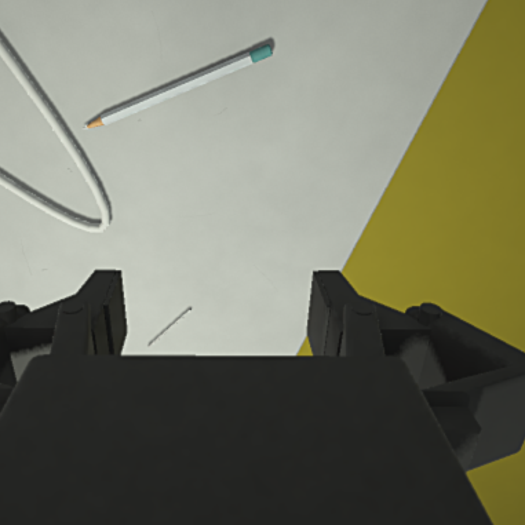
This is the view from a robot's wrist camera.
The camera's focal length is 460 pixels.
**What distance is the driver bit at (170, 327) from the camera at?
A: 40.4 cm B: 13.6 cm C: 23.4 cm D: 7.9 cm**
A

**Homework: in the wrist camera image, how far above or below the gripper axis is the driver bit at (170, 327)?
A: 17.4 cm down B: 17.4 cm up**
A

**Robot, how far forward along the tool axis is the pencil at (183, 86) from your fingertips?
A: 6.5 cm B: 11.4 cm C: 19.9 cm**
C

**In gripper coordinates, how is point (367, 50) offset from the fingertips?
A: 9.3 cm to the left, 5.2 cm down, 20.4 cm forward B: 9.3 cm to the left, 5.2 cm up, 20.4 cm forward C: 9.3 cm to the right, 5.2 cm up, 20.4 cm forward D: 9.3 cm to the right, 5.2 cm down, 20.4 cm forward**
C

